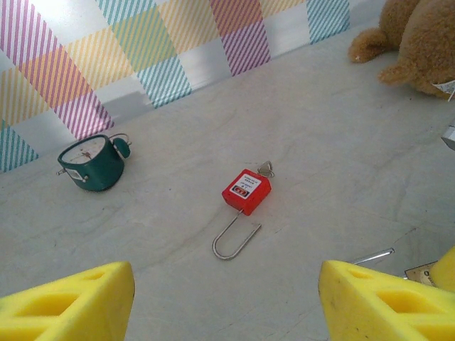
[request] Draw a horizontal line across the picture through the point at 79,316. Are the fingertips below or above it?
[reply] above
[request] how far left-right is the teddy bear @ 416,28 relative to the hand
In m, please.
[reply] 0.228 to the right
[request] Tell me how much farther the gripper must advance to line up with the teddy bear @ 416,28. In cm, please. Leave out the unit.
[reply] 30.0
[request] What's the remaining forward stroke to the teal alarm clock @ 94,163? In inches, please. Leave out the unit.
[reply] 11.8
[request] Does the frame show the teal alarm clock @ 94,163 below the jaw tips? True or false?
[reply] false
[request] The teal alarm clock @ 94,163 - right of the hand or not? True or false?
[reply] false
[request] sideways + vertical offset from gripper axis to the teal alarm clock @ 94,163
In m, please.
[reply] 0.187 to the left and 0.093 down
